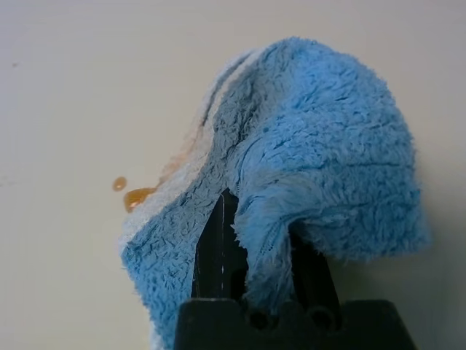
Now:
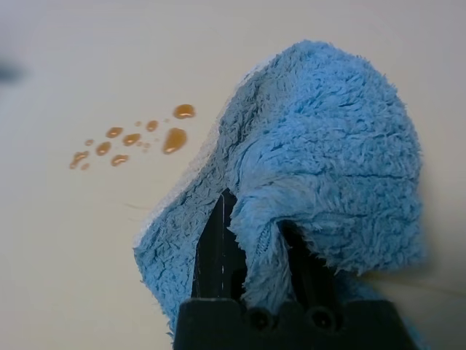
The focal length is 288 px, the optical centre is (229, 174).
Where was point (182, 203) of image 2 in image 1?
moved
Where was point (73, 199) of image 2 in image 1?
out of view
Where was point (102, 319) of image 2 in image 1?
out of view
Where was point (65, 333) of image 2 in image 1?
out of view
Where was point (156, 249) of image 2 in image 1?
moved
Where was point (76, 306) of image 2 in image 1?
out of view
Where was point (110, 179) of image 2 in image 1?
out of view
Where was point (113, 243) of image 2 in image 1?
out of view
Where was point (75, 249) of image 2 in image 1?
out of view
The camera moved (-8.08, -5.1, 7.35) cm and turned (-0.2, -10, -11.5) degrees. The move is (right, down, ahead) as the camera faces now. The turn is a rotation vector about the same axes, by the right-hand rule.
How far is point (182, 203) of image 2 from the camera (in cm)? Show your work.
Same point in image 1: it moved, so can't triangulate
Depth by eye ≈ 10.4 cm
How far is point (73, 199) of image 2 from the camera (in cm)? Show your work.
Same point in image 1: out of view, so can't triangulate
Depth by eye ≈ 17.0 cm
